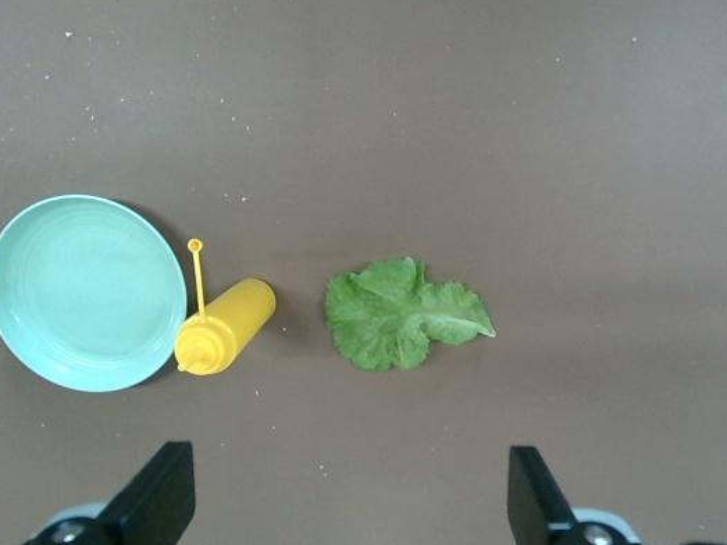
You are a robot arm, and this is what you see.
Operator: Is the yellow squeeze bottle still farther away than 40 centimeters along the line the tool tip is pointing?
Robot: no
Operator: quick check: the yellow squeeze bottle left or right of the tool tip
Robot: left
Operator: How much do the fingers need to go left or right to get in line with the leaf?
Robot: right: 0.9 centimeters
